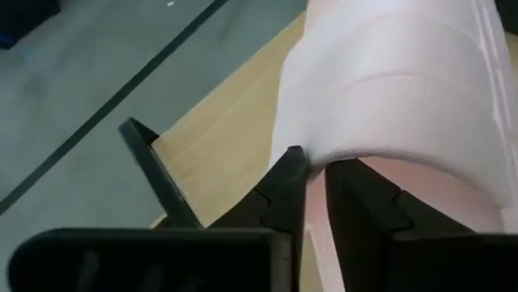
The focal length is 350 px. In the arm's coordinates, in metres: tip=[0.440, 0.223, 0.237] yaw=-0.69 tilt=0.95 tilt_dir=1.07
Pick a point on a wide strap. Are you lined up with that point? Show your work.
Wide strap: pixel (399, 70)
Spot straight below the gripper: (339, 232)
Error right in the picture ≈ 0.033 m
Error up in the picture ≈ 0.026 m
Picture right, in the arm's axes = (cos(yaw), sin(yaw)) = (cos(-0.69), sin(-0.69)) = (0.771, -0.637)
Picture up, in the arm's axes = (-sin(yaw), cos(yaw)) = (0.637, 0.771)
Move = error right × picture right + error up × picture up = 0.033 × (0.771, -0.637) + 0.026 × (0.637, 0.771) = (0.042, -0.001) m
New position = tip + move = (0.440, 0.223) + (0.042, -0.001) = (0.482, 0.222) m
Distance to move = √(0.042² + (-0.001)²) = 0.042 m
Lined up (within 0.02 m)? 0.042 ≥ 0.02, so no
